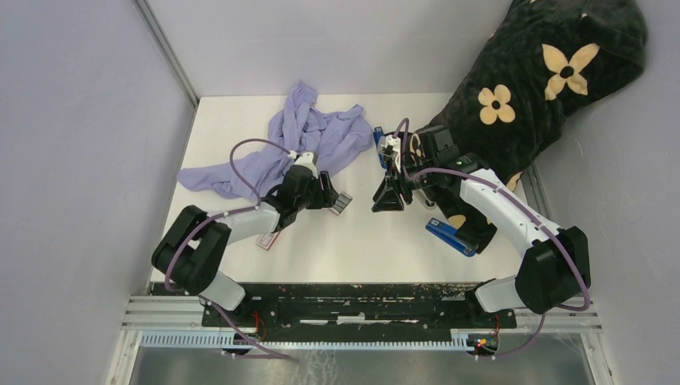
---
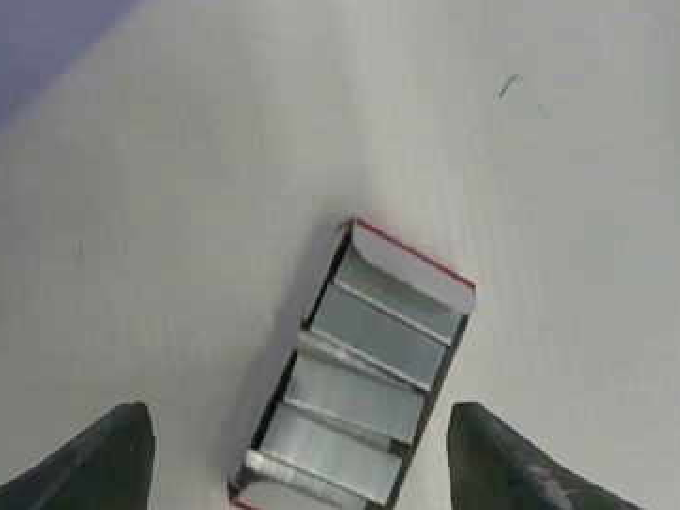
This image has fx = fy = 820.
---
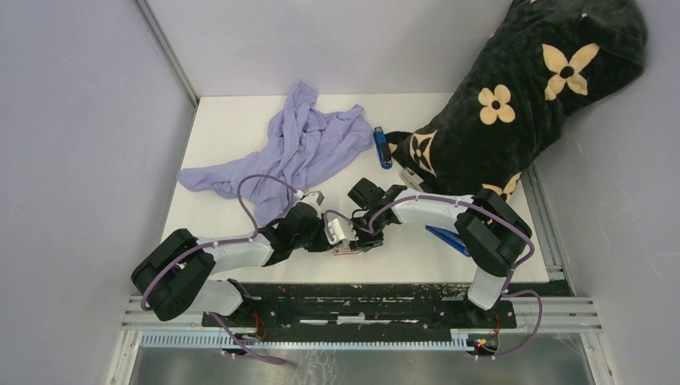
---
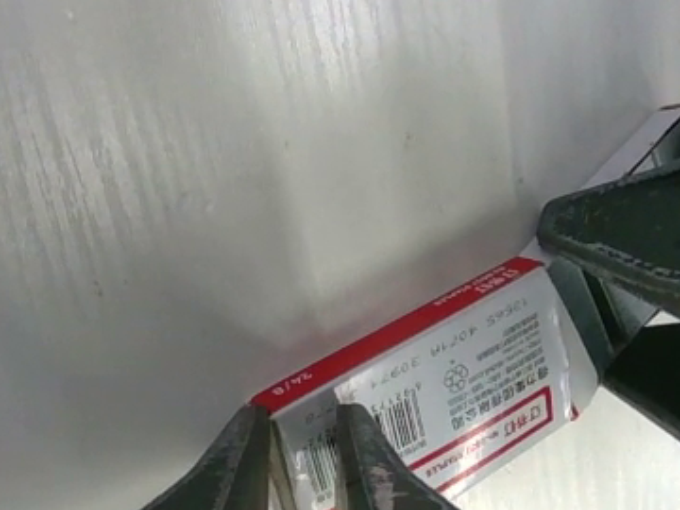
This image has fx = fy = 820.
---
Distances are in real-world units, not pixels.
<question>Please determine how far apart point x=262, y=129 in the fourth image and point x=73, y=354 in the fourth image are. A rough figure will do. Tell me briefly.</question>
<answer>It's about 5 centimeters.</answer>
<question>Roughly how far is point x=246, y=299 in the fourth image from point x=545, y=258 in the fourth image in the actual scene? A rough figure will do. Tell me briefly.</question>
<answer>approx 7 centimeters</answer>
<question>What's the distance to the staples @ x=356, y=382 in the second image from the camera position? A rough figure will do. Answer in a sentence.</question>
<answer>The staples @ x=356, y=382 in the second image sits about 20 centimeters away.</answer>
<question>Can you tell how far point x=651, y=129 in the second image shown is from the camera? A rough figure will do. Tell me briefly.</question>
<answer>I'd say 25 centimeters.</answer>
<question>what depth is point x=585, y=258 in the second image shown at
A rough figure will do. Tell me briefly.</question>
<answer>Its depth is about 24 centimeters.</answer>
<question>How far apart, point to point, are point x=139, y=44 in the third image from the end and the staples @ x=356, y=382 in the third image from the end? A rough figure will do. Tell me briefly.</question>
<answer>9 centimeters or so.</answer>
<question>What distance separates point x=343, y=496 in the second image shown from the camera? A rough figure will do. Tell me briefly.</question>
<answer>20 centimeters from the camera.</answer>
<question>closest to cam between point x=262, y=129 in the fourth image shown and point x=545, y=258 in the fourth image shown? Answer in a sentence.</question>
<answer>The closer one is point x=262, y=129 in the fourth image shown.</answer>
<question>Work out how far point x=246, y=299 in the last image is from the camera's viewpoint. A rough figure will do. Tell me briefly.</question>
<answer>Approximately 15 centimeters.</answer>
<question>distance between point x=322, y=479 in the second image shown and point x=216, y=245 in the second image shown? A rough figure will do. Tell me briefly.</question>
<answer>The distance is about 6 centimeters.</answer>
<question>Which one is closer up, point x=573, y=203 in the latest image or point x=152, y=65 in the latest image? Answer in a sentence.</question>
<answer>Point x=152, y=65 in the latest image is closer to the camera.</answer>
